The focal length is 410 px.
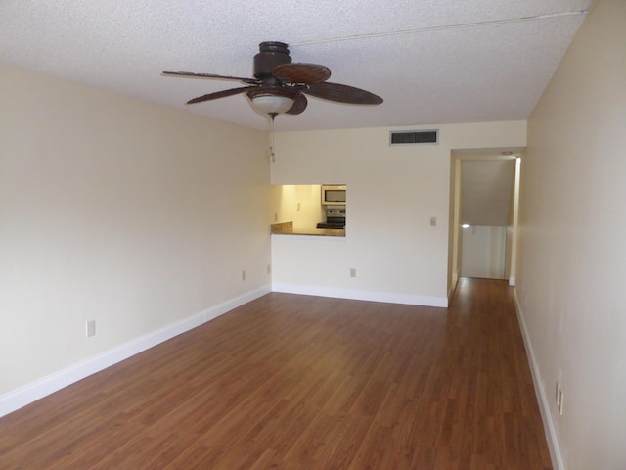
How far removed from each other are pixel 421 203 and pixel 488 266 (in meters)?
4.65

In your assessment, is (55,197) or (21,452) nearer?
(21,452)

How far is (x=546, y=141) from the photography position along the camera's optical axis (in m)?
3.27

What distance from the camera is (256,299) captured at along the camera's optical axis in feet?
19.0

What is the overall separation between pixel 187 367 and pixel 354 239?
117 inches

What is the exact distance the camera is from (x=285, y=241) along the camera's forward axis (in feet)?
20.2

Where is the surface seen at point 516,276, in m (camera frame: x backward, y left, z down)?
(-5.48, -2.70, 0.55)

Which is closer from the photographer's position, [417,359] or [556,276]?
[556,276]

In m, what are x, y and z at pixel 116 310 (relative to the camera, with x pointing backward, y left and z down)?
(-3.63, 1.72, 0.66)

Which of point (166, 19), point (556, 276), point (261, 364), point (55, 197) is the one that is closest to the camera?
point (166, 19)

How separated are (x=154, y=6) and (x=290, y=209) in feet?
16.2

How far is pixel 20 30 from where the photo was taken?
7.13ft

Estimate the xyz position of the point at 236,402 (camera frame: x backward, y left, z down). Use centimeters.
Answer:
(-295, 55, 119)

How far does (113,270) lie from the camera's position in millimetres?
3582

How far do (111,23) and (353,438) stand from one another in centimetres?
266

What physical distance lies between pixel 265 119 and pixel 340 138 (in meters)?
1.27

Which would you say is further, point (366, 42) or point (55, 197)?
point (55, 197)

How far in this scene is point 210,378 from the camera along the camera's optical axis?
3.34m

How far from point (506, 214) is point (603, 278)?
23.0 ft

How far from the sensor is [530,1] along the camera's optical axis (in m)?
1.81

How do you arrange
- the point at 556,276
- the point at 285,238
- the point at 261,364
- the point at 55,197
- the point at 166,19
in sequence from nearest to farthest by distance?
the point at 166,19 < the point at 556,276 < the point at 55,197 < the point at 261,364 < the point at 285,238

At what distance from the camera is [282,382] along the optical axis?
326 cm

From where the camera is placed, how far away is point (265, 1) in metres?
1.83
